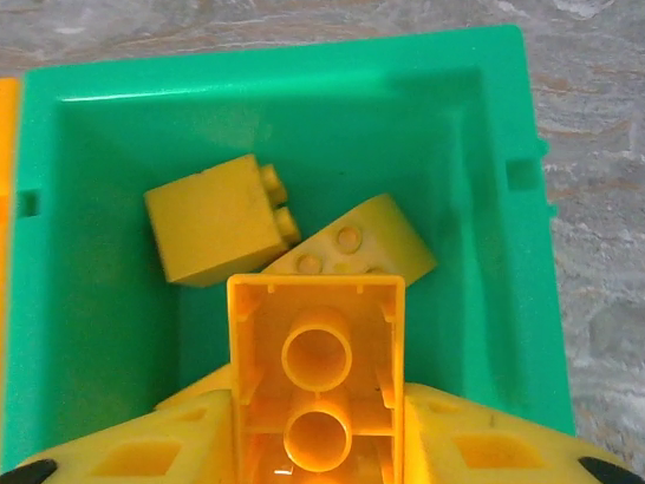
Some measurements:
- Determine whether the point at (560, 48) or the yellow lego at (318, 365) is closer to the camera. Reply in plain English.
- Pretty sure it's the yellow lego at (318, 365).
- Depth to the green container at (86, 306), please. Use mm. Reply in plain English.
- Somewhere near 117 mm.
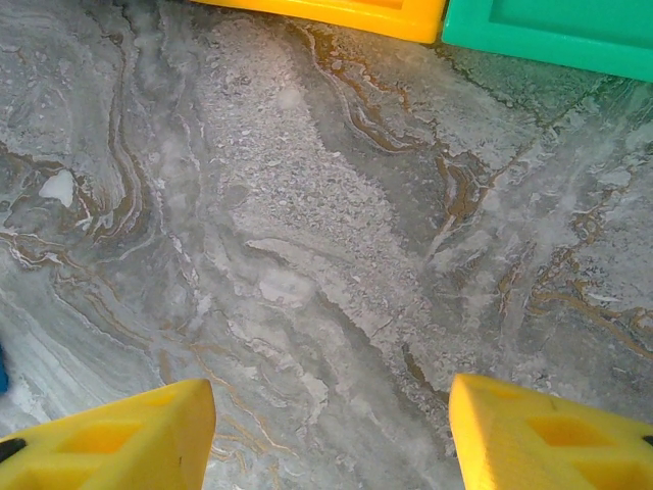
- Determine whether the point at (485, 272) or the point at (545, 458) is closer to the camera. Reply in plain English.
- Pretty sure it's the point at (545, 458).
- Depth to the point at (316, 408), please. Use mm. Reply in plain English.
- Somewhere near 158 mm.
